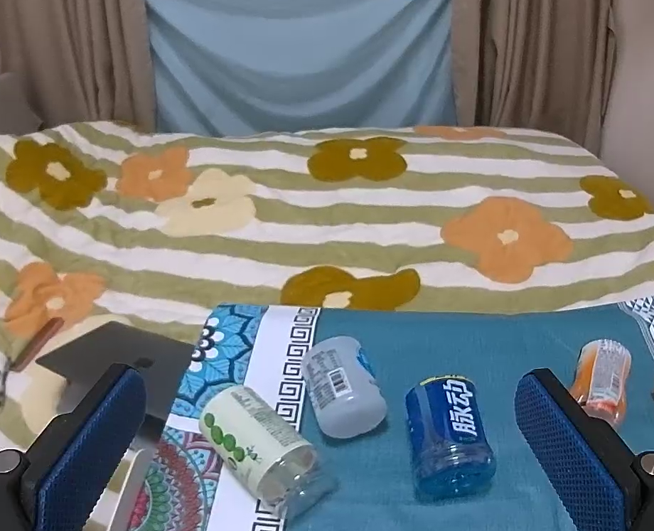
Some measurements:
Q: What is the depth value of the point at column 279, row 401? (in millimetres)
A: about 410 mm
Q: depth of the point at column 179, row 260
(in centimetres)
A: about 90.2 cm
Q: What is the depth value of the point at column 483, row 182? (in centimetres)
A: about 104.9 cm
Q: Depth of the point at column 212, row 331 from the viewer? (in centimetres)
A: about 48.5 cm
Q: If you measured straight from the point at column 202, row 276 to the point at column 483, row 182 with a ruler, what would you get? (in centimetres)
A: about 71.1 cm
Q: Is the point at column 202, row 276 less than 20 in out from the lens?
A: nope
